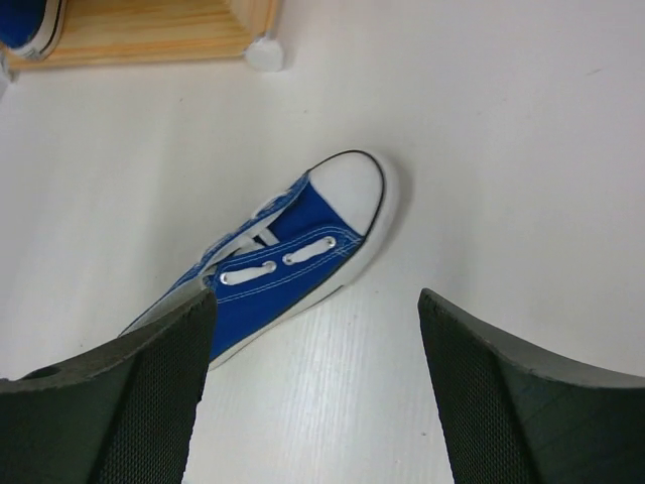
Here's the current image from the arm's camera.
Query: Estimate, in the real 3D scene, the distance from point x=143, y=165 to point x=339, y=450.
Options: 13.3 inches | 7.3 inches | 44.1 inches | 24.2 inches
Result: 13.3 inches
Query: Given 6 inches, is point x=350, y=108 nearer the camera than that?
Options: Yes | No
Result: No
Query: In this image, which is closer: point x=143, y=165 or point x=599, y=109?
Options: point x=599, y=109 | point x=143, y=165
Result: point x=599, y=109
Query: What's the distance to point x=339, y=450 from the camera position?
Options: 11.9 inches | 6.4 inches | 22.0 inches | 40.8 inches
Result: 11.9 inches
